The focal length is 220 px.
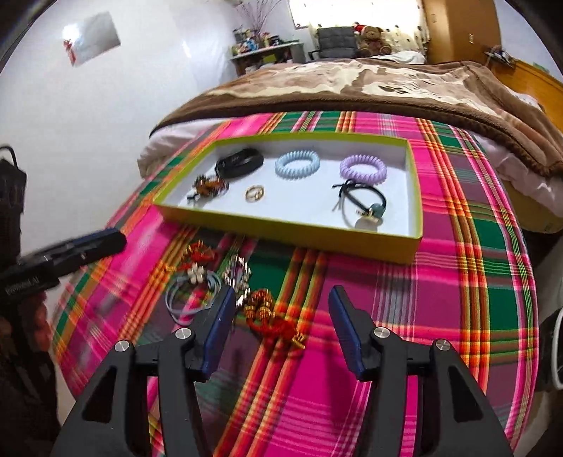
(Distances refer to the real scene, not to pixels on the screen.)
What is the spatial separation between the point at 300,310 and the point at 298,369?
0.140 ft

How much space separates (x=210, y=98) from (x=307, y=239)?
2.851 feet

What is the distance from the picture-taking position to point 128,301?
0.180m

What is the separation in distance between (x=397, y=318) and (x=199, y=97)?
41.39 inches

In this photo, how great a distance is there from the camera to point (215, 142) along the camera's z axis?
0.315m

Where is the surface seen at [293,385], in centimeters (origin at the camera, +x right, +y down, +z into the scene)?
(0.8, 9.8, 11.0)

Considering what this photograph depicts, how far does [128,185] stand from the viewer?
1.224 meters

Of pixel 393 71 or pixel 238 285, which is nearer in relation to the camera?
pixel 238 285

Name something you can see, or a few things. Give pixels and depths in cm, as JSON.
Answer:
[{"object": "green-rimmed white tray", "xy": [289, 225], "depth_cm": 16.1}, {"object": "bead", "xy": [360, 206], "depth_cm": 17.8}]

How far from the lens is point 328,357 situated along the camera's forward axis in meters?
0.119

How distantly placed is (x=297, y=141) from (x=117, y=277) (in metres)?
0.288

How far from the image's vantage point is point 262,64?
2017 mm

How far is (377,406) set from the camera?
0.040 meters

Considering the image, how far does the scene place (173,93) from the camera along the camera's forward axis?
1.384m

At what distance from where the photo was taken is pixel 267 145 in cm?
28.9

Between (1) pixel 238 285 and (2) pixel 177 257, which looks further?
(2) pixel 177 257

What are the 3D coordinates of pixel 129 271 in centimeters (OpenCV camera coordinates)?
(-18.0, 4.9, 21.0)
